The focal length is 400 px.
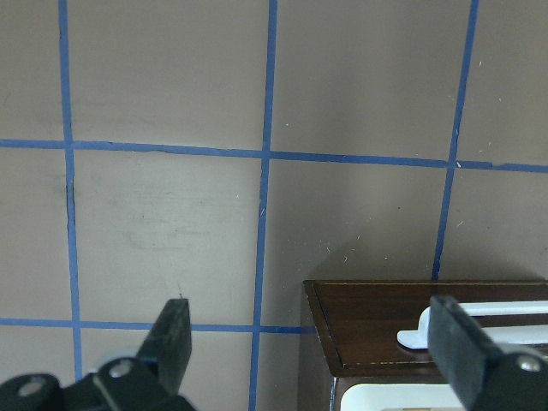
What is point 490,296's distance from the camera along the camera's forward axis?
496 millimetres

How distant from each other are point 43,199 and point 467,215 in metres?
0.54

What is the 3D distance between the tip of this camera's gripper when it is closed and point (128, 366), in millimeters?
78

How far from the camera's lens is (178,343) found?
0.13m

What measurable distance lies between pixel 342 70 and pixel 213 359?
0.41 metres

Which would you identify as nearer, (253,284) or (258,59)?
(258,59)

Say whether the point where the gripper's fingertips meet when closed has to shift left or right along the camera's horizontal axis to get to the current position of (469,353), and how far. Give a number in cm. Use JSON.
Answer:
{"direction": "right", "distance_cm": 4.1}

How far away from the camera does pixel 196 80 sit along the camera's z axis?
0.47m

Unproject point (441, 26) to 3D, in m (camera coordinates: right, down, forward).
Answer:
(0.193, -0.213, 0.479)

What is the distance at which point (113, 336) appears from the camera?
0.53m

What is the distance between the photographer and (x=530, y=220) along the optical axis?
20.94 inches

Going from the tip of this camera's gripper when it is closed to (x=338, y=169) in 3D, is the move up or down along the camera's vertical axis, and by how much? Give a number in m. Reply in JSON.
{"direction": "up", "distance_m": 0.082}

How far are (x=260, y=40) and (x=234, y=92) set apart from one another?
0.07 m

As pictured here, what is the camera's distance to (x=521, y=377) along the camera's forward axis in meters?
0.09

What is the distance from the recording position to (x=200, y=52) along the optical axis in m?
0.47

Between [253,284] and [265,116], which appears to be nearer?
[265,116]

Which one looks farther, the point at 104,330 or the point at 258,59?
the point at 104,330

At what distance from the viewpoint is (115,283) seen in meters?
0.52

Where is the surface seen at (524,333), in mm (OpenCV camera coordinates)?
(232, 123, 380)

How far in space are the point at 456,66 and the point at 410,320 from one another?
30.9cm

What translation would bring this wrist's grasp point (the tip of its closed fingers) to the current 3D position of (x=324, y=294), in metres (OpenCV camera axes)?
(0.041, 0.070, 0.323)

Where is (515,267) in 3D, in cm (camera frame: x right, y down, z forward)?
(31.9, 8.6, 54.4)

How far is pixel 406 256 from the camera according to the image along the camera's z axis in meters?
0.53

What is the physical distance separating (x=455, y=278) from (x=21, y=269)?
1.862ft

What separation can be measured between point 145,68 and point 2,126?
184 millimetres
